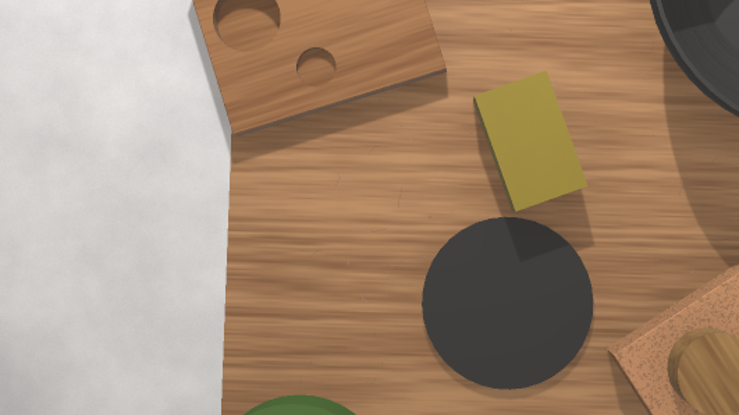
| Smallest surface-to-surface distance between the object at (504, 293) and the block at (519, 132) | 0.3 centimeters |
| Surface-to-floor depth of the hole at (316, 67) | 0.5 centimeters |
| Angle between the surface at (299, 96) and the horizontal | 0 deg |
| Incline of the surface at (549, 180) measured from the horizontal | 0 deg |
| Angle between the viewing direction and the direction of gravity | 4 deg |
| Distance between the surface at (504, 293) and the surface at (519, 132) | 8.9 centimeters |
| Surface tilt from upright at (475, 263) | 90 deg |
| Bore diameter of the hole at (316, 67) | 2.2 centimeters |
